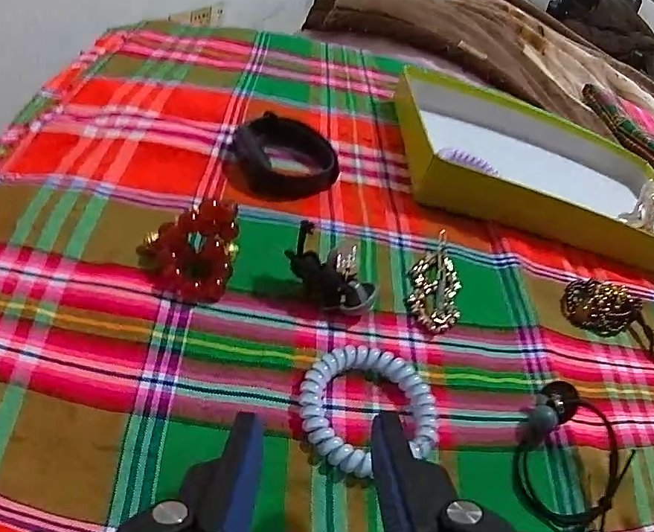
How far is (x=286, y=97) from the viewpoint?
333 mm

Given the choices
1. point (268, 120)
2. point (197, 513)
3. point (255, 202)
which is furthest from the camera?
point (268, 120)

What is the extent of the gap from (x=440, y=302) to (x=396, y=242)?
0.143 ft

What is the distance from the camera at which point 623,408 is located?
19.7 centimetres

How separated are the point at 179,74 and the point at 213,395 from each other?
272 millimetres

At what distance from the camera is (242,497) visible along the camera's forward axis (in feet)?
0.282

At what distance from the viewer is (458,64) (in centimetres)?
52.4

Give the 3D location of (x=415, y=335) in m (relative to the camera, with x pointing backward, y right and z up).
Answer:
(-0.200, 0.040, -0.031)

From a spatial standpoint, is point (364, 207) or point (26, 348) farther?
point (364, 207)

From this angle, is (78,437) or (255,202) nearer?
(78,437)

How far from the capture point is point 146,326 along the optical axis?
170 millimetres

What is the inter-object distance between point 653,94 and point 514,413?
186.9 cm

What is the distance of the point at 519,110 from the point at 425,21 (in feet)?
0.842

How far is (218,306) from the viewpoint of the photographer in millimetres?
185

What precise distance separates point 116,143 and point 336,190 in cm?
13.4

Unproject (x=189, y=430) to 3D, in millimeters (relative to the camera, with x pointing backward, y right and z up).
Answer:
(-145, -47, -56)

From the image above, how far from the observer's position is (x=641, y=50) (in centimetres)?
177.2

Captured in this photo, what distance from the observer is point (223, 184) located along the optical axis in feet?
0.787

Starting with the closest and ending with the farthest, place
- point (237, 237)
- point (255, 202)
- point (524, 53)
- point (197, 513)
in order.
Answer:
1. point (197, 513)
2. point (237, 237)
3. point (255, 202)
4. point (524, 53)

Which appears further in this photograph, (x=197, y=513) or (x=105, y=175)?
(x=105, y=175)

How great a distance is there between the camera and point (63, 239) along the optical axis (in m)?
0.187

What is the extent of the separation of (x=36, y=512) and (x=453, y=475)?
0.148 metres

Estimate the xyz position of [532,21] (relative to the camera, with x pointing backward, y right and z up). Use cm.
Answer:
(-100.9, 54.6, 66.4)
